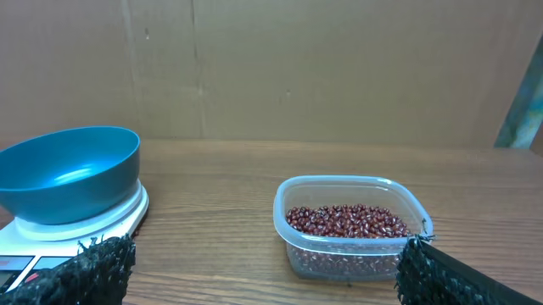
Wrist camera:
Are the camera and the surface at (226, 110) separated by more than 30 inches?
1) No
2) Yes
1)
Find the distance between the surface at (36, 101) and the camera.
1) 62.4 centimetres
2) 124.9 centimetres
1)
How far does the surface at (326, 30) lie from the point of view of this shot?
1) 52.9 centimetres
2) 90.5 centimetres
1)
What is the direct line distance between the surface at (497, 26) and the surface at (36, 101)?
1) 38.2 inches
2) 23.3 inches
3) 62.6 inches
1)
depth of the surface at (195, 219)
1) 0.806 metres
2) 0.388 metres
2)
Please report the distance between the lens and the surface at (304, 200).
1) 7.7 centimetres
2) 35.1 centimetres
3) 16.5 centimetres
2)
